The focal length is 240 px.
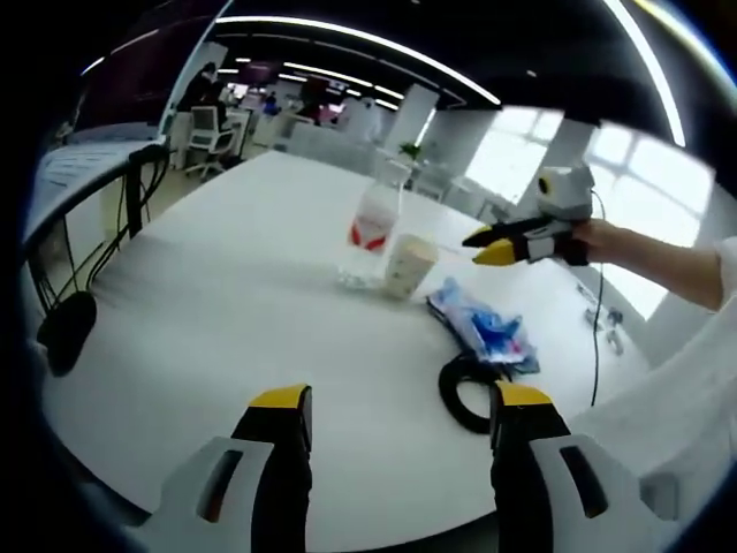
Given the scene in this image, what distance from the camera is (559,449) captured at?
0.162ft

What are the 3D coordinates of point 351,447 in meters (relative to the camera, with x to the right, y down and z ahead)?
(-0.033, 0.134, 0.167)

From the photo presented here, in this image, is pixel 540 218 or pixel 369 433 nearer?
pixel 369 433

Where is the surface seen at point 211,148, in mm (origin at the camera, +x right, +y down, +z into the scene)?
(-1985, -1489, 1812)

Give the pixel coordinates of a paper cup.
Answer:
(405, 265)

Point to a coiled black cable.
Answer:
(464, 392)

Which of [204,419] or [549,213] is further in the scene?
[549,213]

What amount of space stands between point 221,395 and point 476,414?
26.0 centimetres

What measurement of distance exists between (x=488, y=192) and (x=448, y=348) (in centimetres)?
375.3

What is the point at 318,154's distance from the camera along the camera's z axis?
101.0 centimetres

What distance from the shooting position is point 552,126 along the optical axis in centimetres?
241.5

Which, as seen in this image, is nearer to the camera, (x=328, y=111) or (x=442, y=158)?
(x=328, y=111)

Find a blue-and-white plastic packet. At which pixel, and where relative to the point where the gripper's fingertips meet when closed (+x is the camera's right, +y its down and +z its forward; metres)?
(481, 328), offset (0.122, 0.009, 0.183)

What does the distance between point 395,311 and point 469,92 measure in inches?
218.83

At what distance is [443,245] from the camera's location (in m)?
0.658

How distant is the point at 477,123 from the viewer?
13.527 ft

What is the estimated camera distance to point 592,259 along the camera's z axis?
246 millimetres

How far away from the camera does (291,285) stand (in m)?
0.295

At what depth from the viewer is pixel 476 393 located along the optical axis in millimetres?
269

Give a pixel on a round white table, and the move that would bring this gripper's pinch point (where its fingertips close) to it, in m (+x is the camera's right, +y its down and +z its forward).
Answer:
[207,334], offset (-0.177, -0.001, 0.061)

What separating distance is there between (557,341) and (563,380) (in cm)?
15.5
